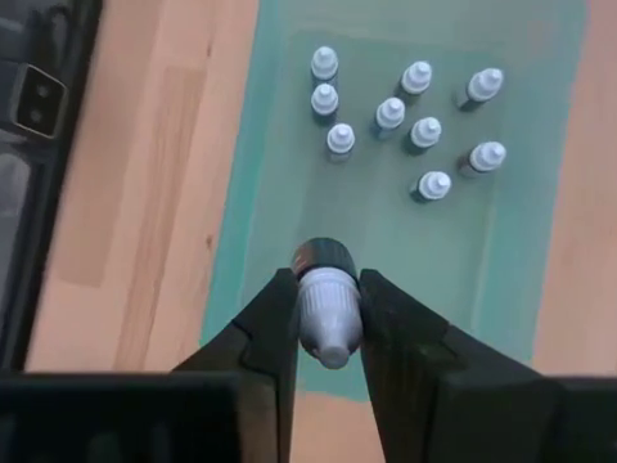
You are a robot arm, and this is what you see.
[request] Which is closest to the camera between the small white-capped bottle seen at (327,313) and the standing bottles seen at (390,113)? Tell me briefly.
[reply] The nearer one is the small white-capped bottle.
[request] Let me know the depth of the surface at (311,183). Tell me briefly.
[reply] About 12.2 inches.
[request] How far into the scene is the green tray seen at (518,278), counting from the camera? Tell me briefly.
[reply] The green tray seen at (518,278) sits about 12.0 inches away.
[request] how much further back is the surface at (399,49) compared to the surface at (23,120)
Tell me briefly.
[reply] Just about 1.7 inches.
